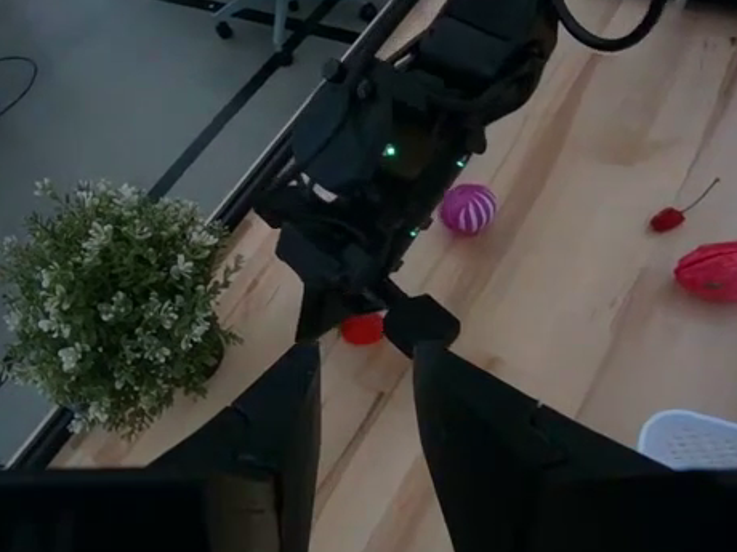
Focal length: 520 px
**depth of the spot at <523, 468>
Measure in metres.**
0.062 m

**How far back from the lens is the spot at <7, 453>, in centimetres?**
137.8 cm

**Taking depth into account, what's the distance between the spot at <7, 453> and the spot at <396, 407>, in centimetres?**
146.0 cm

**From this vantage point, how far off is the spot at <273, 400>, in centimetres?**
7.5 cm

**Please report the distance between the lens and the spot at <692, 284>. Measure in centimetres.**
44.5 cm

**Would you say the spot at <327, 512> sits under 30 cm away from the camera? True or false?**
false

